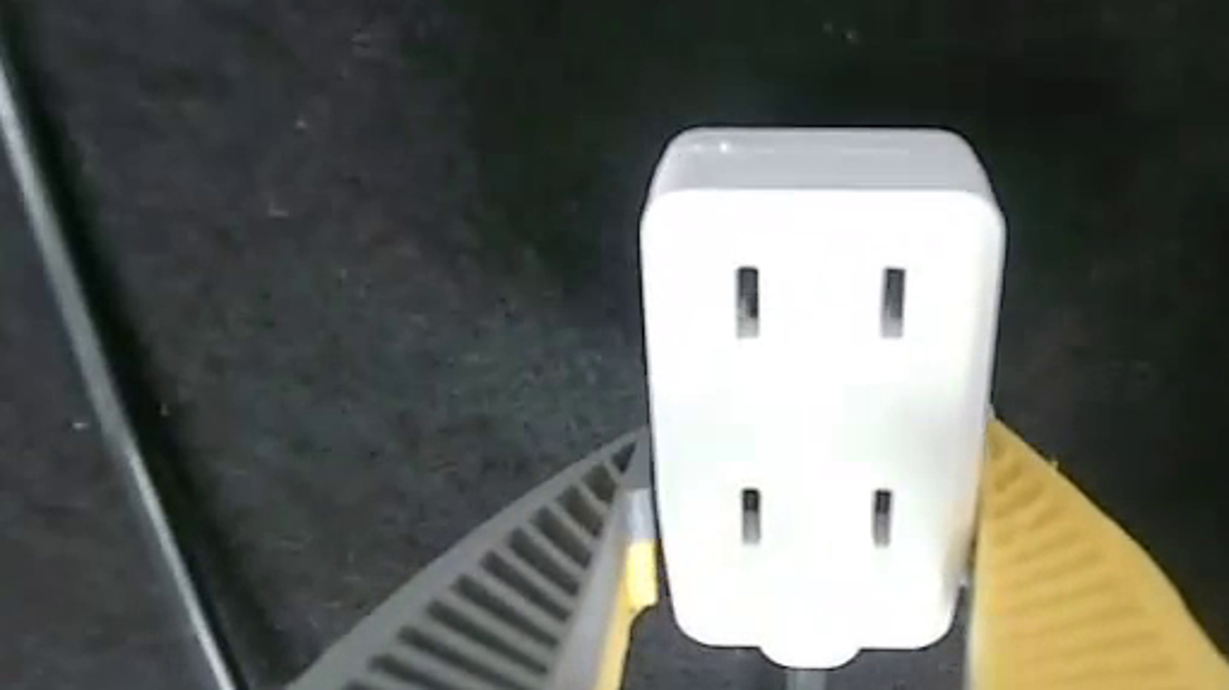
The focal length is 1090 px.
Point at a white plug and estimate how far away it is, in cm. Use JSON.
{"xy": [821, 265], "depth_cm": 9.8}
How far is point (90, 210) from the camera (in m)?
0.125
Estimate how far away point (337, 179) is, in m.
0.124
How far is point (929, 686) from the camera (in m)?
0.157
